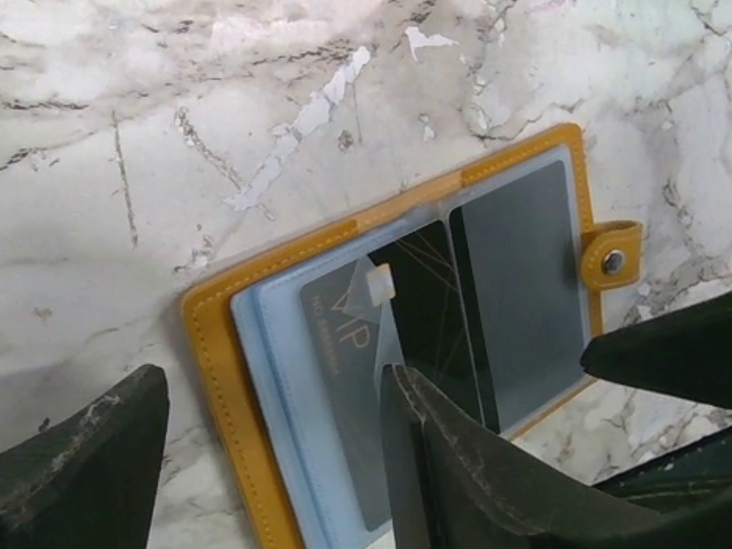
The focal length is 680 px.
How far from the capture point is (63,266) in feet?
0.504

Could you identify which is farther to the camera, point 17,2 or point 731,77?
point 731,77

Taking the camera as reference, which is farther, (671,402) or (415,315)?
(671,402)

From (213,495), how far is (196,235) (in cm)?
7.4

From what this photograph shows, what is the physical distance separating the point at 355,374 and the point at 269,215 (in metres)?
0.053

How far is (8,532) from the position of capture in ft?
0.208

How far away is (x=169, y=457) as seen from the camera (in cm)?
17.8

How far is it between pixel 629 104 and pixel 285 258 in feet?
0.525

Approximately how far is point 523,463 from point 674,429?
276mm

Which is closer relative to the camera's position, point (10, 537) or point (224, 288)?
point (10, 537)

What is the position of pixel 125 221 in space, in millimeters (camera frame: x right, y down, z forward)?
(-59, -13, 161)

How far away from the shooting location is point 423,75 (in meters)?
0.207

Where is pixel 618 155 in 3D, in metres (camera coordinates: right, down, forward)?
(0.096, -0.045, 0.269)

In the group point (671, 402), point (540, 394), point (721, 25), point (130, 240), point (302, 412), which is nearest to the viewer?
point (130, 240)

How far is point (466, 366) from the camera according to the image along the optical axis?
224 mm

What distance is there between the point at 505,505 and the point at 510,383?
6.76 inches

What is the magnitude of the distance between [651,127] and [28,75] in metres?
0.230

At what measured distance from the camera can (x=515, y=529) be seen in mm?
63

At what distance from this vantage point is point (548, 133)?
0.241 metres

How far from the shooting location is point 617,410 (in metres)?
0.300

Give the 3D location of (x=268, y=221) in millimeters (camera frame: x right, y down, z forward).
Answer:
(-27, -14, 183)

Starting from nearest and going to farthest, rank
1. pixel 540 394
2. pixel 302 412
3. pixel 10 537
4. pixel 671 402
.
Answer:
pixel 10 537
pixel 302 412
pixel 540 394
pixel 671 402

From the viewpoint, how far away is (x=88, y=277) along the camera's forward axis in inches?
6.20
